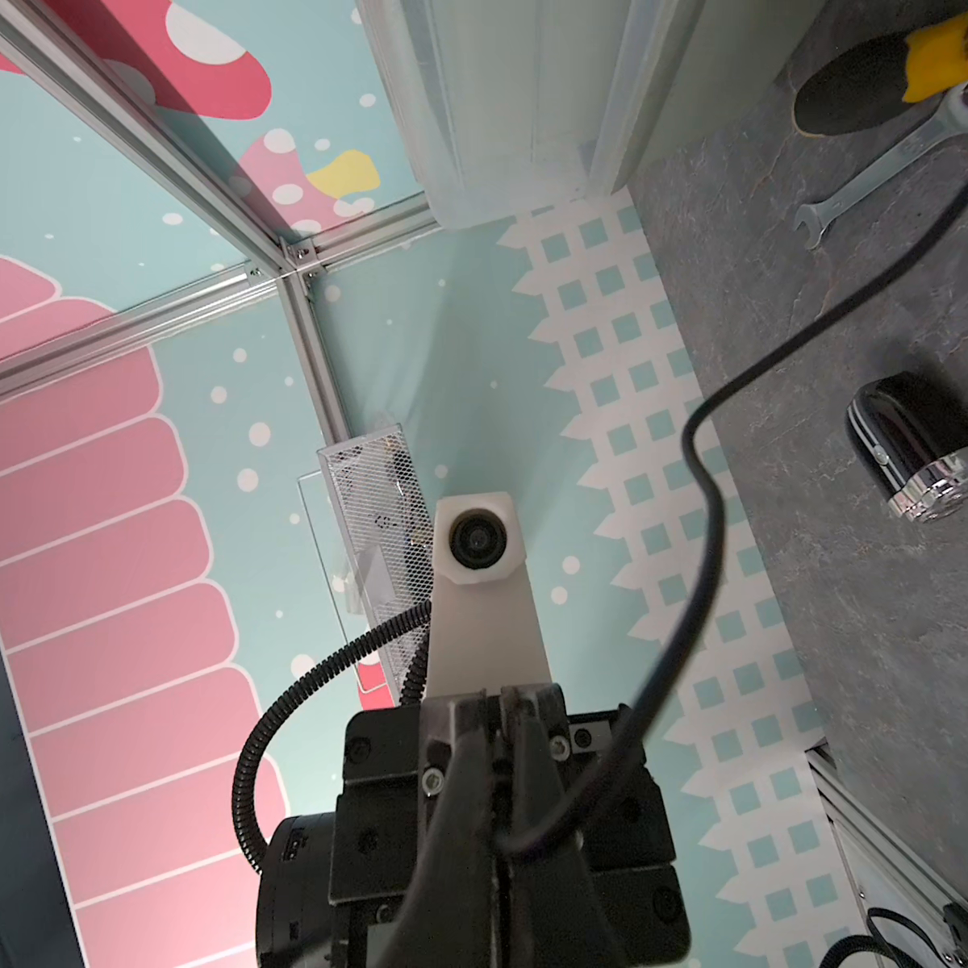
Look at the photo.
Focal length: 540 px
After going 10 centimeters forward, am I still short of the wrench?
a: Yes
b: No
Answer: a
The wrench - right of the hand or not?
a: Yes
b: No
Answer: a
